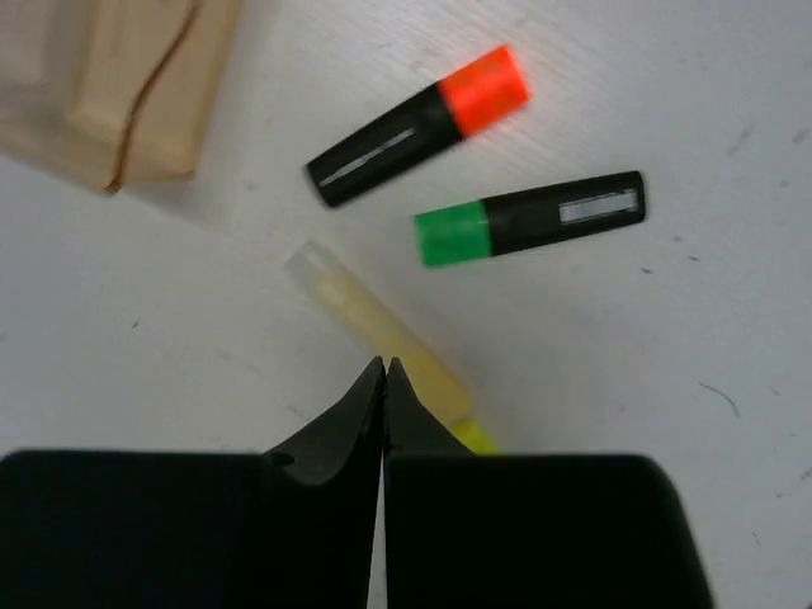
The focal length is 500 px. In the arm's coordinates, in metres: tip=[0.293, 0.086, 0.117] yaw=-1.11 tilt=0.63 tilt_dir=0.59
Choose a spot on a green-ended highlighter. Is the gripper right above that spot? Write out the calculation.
Green-ended highlighter: at (500, 225)
Spot straight below the gripper: (414, 289)
Error right in the image ~ 0.041 m
Error up in the image ~ 0.035 m
Image right, in the arm's axes = (cos(yaw), sin(yaw)) = (cos(-1.11), sin(-1.11)) = (0.445, -0.896)
Image up, in the arm's axes = (-sin(yaw), cos(yaw)) = (0.896, 0.445)
Move = error right * image right + error up * image up = 0.041 * (0.445, -0.896) + 0.035 * (0.896, 0.445) = (0.050, -0.021) m
Goal = tip + move = (0.293, 0.086) + (0.050, -0.021) = (0.343, 0.065) m
Length of the move = sqrt(0.050**2 + (-0.021)**2) = 0.054 m
Lined up (within 0.02 m)? 0.054 >= 0.02, so no
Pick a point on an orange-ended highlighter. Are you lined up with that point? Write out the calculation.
Orange-ended highlighter: at (472, 98)
Spot straight below the gripper: (414, 289)
Error right in the image ~ 0.026 m
Error up in the image ~ 0.088 m
Image right, in the arm's axes = (cos(yaw), sin(yaw)) = (cos(-1.11), sin(-1.11)) = (0.445, -0.896)
Image up, in the arm's axes = (-sin(yaw), cos(yaw)) = (0.896, 0.445)
Move = error right * image right + error up * image up = 0.026 * (0.445, -0.896) + 0.088 * (0.896, 0.445) = (0.090, 0.016) m
Goal = tip + move = (0.293, 0.086) + (0.090, 0.016) = (0.383, 0.102) m
Length of the move = sqrt(0.090**2 + 0.016**2) = 0.091 m
Lined up (within 0.02 m)? 0.091 >= 0.02, so no
